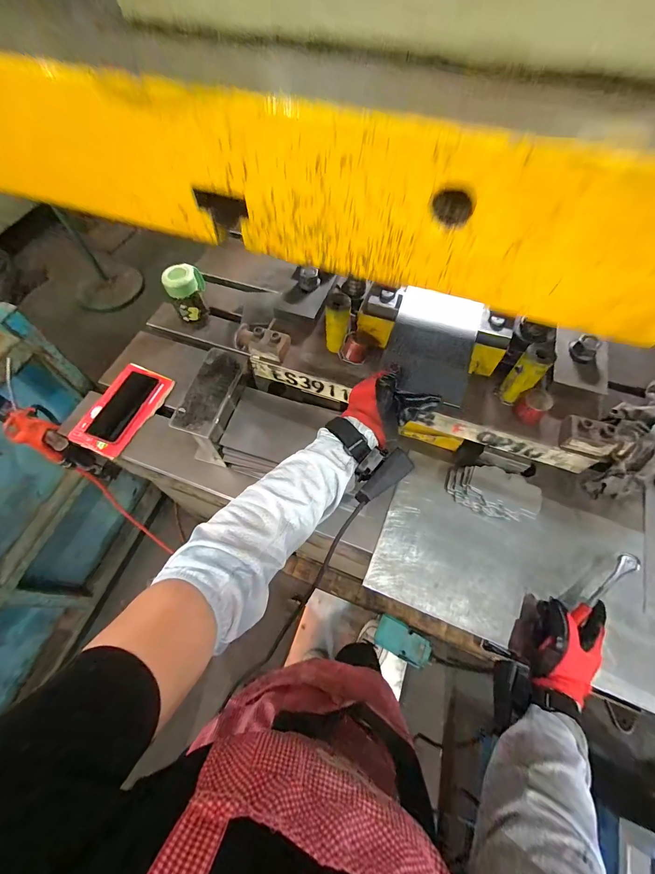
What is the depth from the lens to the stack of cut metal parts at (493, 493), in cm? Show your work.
Edges: (446, 477), (541, 508)
Physical size parallel to the image plane ≈ 17.0 cm
Size in the image = √((541 − 446)² + (508 − 477)²) = 100 px
Focal length ≈ 350 px
Distance from the camera = focal length × physical size ÷ size in the image = 350 × 17.0 ÷ 100 = 59.5 cm
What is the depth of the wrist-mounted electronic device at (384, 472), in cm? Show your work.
Edges: (359, 502), (407, 454)
Physical size parallel to the image plane ≈ 7.5 cm
Size in the image = √((407 − 359)² + (502 − 454)²) = 68 px
Distance from the camera = focal length × physical size ÷ size in the image = 350 × 7.5 ÷ 68 = 38.6 cm
